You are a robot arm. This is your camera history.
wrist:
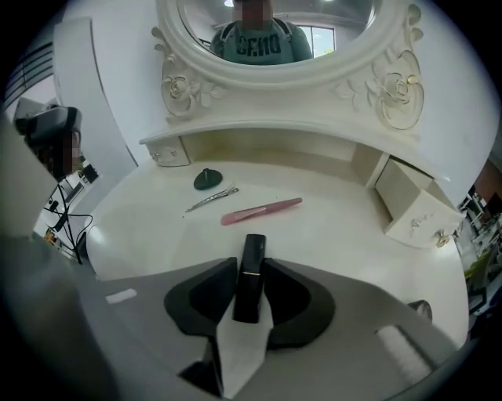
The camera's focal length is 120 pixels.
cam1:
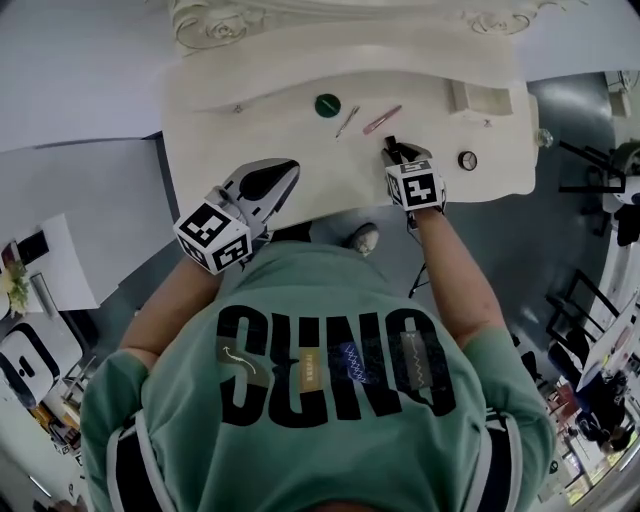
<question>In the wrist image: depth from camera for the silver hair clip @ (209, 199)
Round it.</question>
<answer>~0.18 metres</answer>
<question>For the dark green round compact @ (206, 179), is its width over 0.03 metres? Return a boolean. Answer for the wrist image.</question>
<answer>true</answer>
